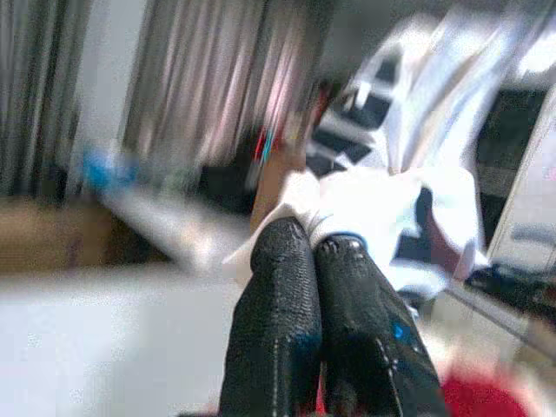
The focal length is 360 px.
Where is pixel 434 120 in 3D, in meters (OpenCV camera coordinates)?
(0.067, -0.039, 0.151)

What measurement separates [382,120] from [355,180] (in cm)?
4.0

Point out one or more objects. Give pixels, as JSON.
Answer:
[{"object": "white garment", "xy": [365, 195]}]

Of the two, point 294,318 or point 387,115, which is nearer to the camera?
point 294,318

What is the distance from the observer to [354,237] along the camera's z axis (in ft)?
0.263

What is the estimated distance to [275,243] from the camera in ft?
0.250

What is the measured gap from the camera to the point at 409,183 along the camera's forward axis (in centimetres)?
13.3

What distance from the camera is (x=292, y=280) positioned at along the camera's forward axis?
65 mm

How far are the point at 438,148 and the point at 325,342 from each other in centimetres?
11.7

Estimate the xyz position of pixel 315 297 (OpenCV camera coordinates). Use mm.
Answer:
(6, 16, 65)

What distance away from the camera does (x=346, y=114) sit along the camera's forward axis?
6.25 inches

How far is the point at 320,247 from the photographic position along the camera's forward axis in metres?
0.079

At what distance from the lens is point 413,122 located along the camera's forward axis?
0.496ft

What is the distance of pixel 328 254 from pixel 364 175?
0.229 feet

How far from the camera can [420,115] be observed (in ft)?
0.497

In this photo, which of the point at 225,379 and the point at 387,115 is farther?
the point at 387,115
